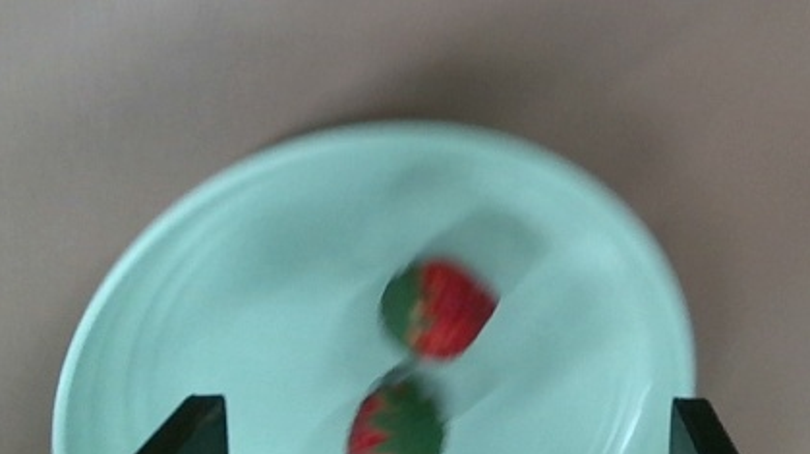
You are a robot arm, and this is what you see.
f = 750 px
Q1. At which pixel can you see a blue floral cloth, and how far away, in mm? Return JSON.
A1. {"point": null, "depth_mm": null}

